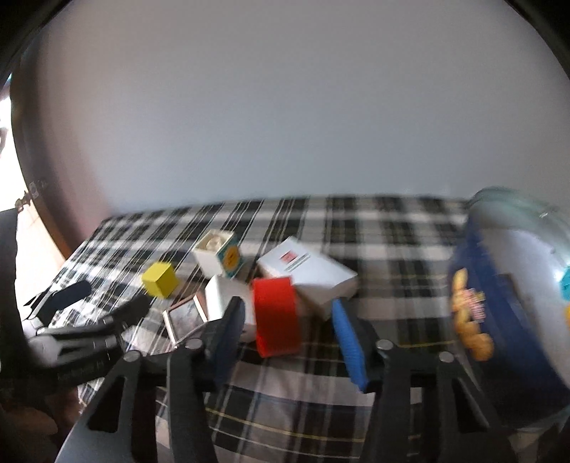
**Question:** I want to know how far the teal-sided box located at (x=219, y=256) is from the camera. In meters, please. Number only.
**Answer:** 0.177

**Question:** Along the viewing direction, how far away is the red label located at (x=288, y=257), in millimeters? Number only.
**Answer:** 182

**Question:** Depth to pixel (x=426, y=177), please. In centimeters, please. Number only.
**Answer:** 25.8

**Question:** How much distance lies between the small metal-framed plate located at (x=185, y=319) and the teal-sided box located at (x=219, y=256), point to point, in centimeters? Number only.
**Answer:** 5.9

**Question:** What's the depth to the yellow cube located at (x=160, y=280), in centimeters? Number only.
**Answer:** 18.7

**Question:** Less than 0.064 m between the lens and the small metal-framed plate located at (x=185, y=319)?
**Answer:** no

